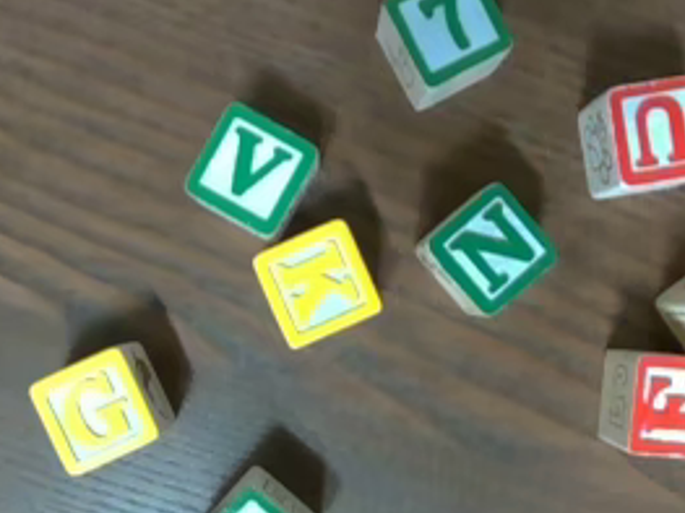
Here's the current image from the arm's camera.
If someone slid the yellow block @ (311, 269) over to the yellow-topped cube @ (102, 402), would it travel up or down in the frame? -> down
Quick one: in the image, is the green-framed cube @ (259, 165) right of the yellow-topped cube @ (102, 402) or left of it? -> right
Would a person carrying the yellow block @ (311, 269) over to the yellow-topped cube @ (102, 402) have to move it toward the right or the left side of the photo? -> left
